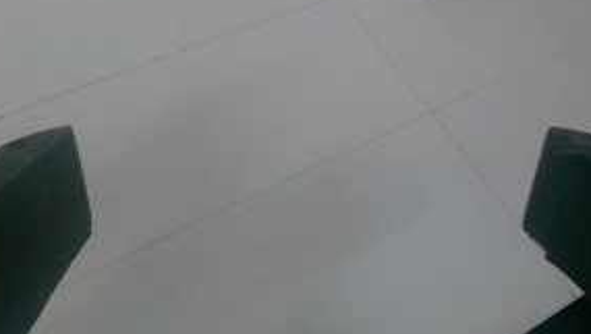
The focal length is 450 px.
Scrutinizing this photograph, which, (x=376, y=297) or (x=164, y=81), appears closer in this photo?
(x=376, y=297)

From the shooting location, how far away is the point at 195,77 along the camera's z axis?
234mm

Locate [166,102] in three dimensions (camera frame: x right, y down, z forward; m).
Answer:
(-0.065, -0.032, 0.226)

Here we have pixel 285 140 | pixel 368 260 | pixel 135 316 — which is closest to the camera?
pixel 135 316

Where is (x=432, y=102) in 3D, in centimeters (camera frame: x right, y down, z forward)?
(7.1, -3.4, 24.0)

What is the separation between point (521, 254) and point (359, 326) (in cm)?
8.3

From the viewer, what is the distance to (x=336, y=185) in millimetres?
213

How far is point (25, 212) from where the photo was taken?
0.068 m

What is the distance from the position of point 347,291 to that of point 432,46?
0.148 metres

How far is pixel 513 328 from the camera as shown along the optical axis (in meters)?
0.190

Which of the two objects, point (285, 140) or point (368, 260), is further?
point (285, 140)

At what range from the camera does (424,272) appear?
0.198 m

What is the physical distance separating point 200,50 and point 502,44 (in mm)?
171

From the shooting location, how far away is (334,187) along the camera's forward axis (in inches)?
8.37

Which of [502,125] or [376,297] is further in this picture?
[502,125]

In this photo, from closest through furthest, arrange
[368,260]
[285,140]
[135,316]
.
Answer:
1. [135,316]
2. [368,260]
3. [285,140]

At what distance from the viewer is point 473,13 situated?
0.894 feet

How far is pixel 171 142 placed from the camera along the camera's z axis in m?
0.216

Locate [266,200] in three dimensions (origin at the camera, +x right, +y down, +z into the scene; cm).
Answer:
(-1.3, 1.5, 20.6)

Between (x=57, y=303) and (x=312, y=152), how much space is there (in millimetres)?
130

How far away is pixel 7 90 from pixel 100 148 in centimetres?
6.0

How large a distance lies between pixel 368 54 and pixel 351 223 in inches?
3.91

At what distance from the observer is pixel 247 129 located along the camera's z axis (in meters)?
0.223
